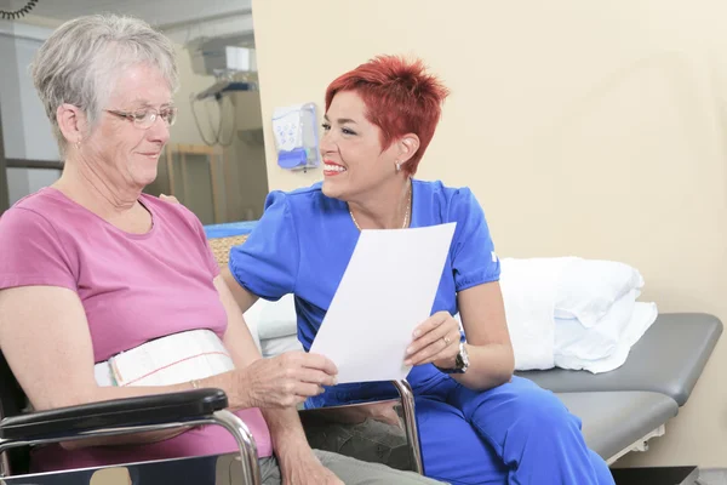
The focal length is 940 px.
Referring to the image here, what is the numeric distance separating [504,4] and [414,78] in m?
1.50

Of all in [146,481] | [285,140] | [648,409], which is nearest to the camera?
[146,481]

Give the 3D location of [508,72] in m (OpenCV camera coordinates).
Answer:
(0.51, -0.61, 3.33)

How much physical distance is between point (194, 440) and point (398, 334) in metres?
0.37

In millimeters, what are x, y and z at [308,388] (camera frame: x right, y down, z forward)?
(-82, 218, 1396)

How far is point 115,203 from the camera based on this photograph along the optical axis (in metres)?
1.55

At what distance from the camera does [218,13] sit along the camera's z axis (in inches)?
196

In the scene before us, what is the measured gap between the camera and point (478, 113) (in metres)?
3.39

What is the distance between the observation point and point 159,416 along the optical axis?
1.23 metres

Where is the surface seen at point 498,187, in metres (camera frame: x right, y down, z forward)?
(0.49, -0.20, 3.37)

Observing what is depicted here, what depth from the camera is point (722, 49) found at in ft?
9.84

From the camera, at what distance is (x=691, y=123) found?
3.05 meters

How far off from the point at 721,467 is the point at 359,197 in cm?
186

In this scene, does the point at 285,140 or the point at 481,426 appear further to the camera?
the point at 285,140

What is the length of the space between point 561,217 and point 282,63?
127cm

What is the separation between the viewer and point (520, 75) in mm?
3309

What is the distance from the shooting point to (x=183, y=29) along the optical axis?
507 cm

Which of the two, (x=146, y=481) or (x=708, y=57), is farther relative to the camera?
(x=708, y=57)

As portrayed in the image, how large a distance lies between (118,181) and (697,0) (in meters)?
2.21

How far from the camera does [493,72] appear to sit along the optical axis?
3.35 metres

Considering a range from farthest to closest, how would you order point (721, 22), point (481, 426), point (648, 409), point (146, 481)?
point (721, 22), point (648, 409), point (481, 426), point (146, 481)

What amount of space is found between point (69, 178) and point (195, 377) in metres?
0.38

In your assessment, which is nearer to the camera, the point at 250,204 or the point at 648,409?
the point at 648,409
